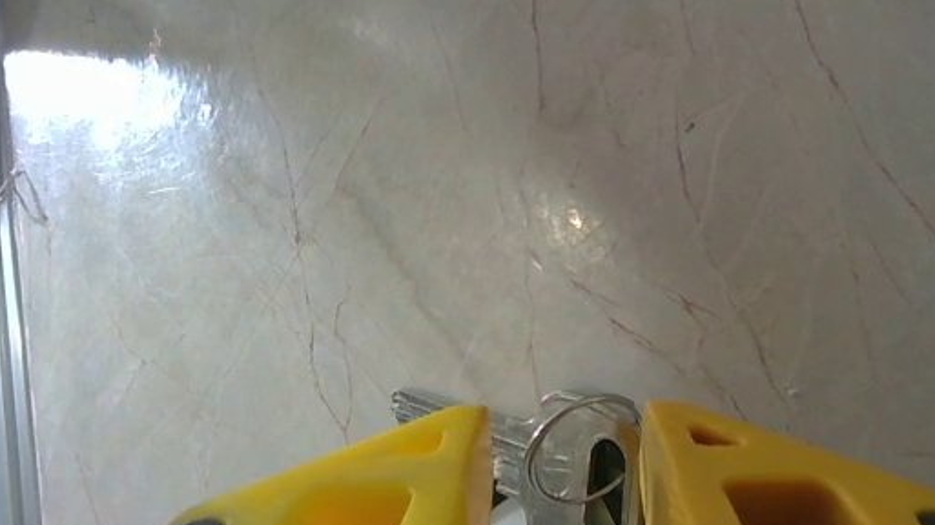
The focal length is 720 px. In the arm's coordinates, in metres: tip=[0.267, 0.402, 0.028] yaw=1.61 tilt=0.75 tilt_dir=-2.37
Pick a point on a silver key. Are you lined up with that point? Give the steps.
Silver key: pixel (580, 432)
Going straight down, the gripper lands at: (610, 423)
Error right in the picture ~ -0.006 m
Error up in the picture ~ -0.002 m
Picture right, in the arm's axes = (cos(yaw), sin(yaw)) = (cos(1.61), sin(1.61)) = (-0.039, 0.999)
Picture up, in the arm's axes = (-sin(yaw), cos(yaw)) = (-0.999, -0.039)
Move = error right * picture right + error up * picture up = -0.006 * (-0.039, 0.999) + (-0.002) * (-0.999, -0.039) = (0.002, -0.006) m
New position = tip + move = (0.267, 0.402) + (0.002, -0.006) = (0.269, 0.396) m
Length of the move = sqrt(0.002**2 + (-0.006)**2) = 0.006 m
Lined up (within 0.02 m)? 0.006 < 0.02, so yes
